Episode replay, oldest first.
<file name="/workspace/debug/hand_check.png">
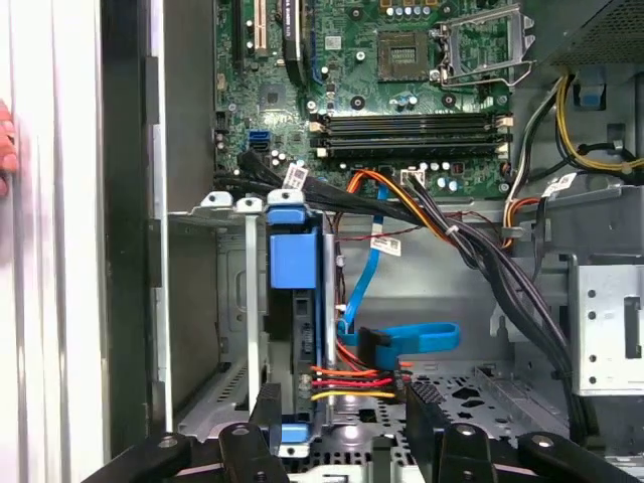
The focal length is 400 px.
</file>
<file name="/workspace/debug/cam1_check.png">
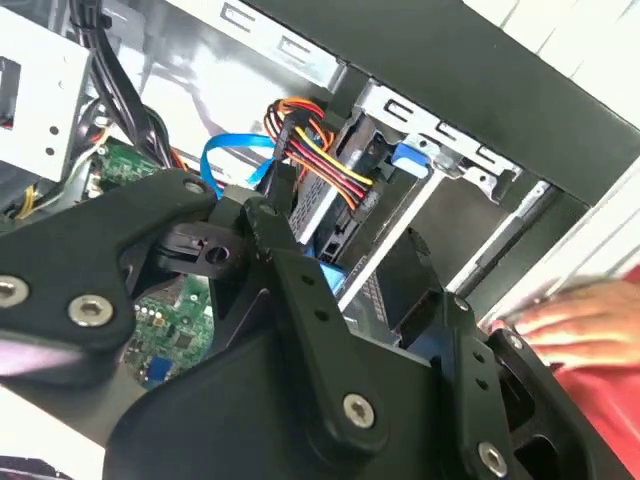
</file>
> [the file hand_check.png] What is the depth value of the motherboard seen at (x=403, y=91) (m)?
Approx. 0.331 meters.
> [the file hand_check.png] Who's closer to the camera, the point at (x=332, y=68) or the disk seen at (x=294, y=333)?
The disk seen at (x=294, y=333).
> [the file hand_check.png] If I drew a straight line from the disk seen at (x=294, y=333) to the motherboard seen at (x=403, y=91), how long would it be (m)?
Approx. 0.232 meters.
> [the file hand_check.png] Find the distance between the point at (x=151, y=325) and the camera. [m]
Approx. 0.185 meters.
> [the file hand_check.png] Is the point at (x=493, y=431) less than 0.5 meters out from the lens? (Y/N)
Y.
